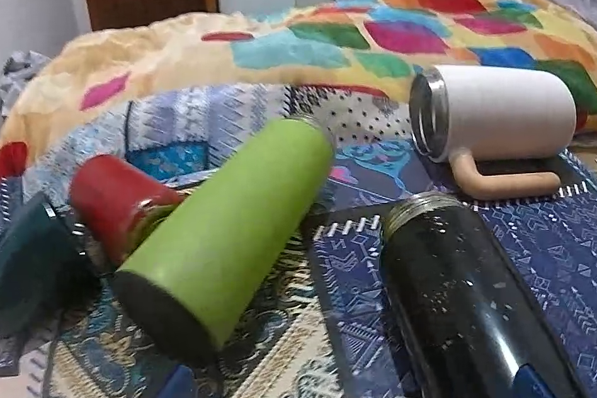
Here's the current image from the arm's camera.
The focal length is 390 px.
To drag a cursor across this photo from the lime green tumbler to the tan handle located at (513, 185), which way would you move the mouse, left or right?

right

If you rotated this photo by 180 degrees, would the tan handle be the higher of the two, compared with the lime green tumbler?

no

Suppose the image is a map with north at the top. Is the tan handle north of the lime green tumbler?

yes

To touch the tan handle and then the lime green tumbler, should the gripper travel to the left or right?

left

Which wording, closer to or farther from, turns 'the lime green tumbler is ___ the lens than the tan handle' into an incorrect statement?

farther from

A rope from the camera is just long enough to reach the lime green tumbler. Would it reach the tan handle too?

no

